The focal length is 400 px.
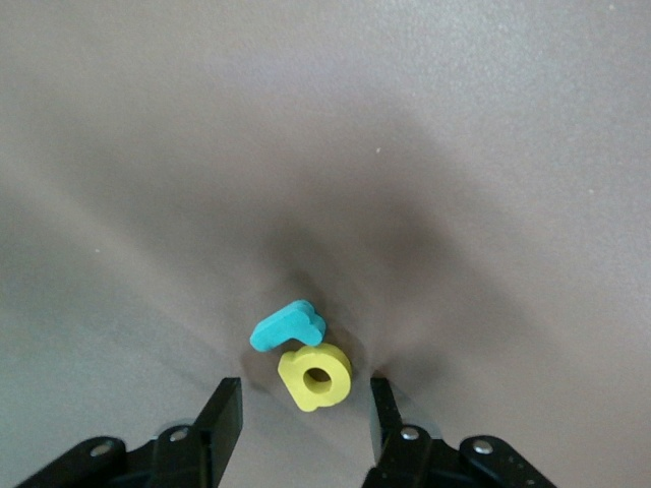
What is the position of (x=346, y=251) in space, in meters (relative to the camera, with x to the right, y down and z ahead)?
(0.006, 0.001, 0.133)

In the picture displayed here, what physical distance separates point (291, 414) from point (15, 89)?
0.150m

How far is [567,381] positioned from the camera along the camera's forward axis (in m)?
0.141

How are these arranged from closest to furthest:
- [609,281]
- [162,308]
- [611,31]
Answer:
1. [611,31]
2. [609,281]
3. [162,308]

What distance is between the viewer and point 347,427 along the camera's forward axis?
0.159 meters

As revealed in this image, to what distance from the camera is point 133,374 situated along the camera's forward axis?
161 millimetres

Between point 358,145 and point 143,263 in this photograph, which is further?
point 143,263

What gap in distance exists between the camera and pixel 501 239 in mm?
126

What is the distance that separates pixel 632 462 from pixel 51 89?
0.245 m

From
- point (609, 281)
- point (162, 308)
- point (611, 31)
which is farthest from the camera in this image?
point (162, 308)

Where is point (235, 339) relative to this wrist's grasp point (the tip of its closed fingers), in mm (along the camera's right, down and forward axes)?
(-25, -28, -15)

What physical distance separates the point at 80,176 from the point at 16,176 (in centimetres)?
2.4

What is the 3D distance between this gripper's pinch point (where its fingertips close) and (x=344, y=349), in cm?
3.5

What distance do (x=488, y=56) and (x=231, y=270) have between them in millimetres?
105

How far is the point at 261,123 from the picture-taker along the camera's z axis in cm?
12.2

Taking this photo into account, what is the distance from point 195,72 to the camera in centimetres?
11.9

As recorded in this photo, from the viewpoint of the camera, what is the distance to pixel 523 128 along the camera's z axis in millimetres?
115

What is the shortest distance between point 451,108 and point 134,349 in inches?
5.71

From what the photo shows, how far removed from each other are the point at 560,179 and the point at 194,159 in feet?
0.376

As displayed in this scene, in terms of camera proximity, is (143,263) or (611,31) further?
(143,263)

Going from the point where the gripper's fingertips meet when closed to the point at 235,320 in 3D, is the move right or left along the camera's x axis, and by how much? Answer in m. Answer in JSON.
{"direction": "left", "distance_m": 0.024}

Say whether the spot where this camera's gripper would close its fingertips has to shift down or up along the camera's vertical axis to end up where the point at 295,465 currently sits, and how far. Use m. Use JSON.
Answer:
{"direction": "down", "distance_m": 0.031}

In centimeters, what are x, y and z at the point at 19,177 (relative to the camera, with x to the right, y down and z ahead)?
(-10.8, -2.5, 13.6)

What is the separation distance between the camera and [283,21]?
0.367 feet

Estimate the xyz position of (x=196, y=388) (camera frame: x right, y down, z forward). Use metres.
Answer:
(-0.054, 0.057, 0.160)

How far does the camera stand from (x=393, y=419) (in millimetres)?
124

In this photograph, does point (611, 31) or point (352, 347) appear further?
point (352, 347)
